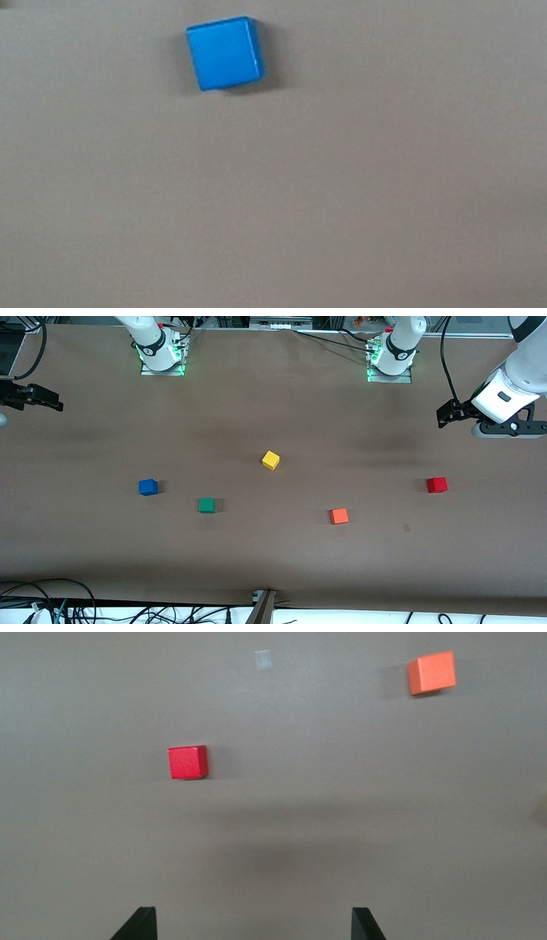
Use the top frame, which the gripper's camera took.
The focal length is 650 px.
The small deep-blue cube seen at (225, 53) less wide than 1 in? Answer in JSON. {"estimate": false}
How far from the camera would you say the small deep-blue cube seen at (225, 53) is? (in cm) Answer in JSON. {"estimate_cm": 50.4}
